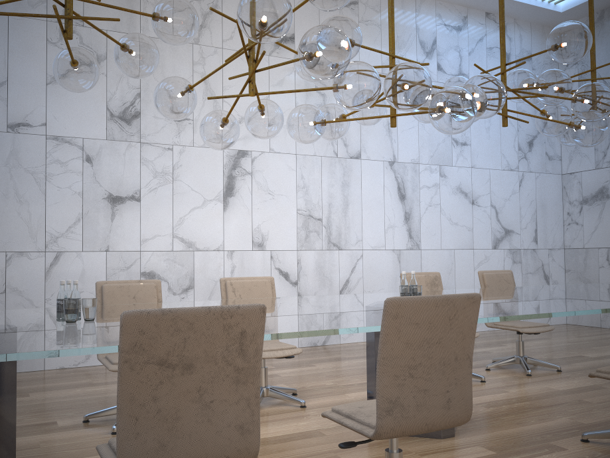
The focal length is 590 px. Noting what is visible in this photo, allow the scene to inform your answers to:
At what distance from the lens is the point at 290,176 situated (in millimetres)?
7615

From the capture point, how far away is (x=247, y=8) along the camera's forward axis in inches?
113

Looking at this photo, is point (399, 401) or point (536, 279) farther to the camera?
point (536, 279)

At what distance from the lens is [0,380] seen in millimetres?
2808

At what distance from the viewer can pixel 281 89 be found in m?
7.61

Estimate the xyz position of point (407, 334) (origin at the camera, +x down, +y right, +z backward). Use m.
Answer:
(0.42, 0.41, -2.35)

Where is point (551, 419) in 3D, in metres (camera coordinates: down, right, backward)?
(1.33, 1.73, -4.14)

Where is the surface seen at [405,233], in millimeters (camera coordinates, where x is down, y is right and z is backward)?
(71, 1428, -8410)

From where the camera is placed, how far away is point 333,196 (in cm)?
790

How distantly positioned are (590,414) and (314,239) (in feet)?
13.6

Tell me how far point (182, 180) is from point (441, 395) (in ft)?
16.7

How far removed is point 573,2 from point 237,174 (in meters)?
6.09

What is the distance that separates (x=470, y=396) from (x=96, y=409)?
123 inches

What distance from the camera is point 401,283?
4.09 metres

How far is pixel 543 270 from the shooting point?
9658mm

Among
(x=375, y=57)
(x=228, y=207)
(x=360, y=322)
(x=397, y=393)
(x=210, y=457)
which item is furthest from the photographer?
(x=375, y=57)

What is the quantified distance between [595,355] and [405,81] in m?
4.92

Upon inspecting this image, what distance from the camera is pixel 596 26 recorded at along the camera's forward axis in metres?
9.43

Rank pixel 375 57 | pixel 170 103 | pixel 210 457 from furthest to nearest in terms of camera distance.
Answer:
1. pixel 375 57
2. pixel 170 103
3. pixel 210 457

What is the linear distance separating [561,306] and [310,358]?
3.61 m

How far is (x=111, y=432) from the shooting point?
3892 mm

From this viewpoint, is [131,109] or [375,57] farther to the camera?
[375,57]

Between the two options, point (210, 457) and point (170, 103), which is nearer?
point (210, 457)
